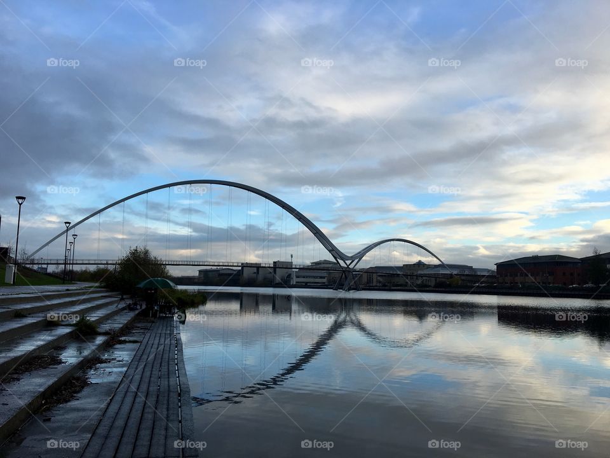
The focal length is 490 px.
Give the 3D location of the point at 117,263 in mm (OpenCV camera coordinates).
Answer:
(-28873, 5245, 75062)

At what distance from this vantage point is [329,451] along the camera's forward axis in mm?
8703

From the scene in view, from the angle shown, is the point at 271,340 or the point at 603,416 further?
the point at 271,340

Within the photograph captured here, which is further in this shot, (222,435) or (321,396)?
(321,396)

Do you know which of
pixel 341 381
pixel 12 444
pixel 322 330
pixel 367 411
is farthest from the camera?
pixel 322 330

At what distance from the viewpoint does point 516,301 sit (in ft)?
251

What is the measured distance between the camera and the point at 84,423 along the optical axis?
767 cm

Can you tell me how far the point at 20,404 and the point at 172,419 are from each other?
2.38 m

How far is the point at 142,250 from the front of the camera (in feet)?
227

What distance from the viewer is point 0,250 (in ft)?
165

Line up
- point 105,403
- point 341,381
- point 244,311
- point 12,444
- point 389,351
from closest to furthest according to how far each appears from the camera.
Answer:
1. point 12,444
2. point 105,403
3. point 341,381
4. point 389,351
5. point 244,311

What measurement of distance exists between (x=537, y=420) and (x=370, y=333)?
1699 cm

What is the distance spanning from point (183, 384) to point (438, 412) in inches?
234

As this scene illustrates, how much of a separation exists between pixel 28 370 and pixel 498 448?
9250mm

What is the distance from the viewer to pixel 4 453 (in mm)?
6367

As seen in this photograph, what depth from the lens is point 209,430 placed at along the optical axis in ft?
30.8

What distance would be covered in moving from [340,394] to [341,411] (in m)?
1.58

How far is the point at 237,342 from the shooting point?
71.7 feet

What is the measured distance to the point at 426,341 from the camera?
24.2 meters

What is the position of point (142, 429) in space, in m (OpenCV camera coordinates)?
(-2.59, 3.18, 7.73)

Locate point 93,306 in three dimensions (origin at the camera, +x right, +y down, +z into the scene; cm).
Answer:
(-1081, 398, 2489)

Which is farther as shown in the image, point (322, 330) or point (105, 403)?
point (322, 330)

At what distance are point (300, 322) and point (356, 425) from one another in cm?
2396
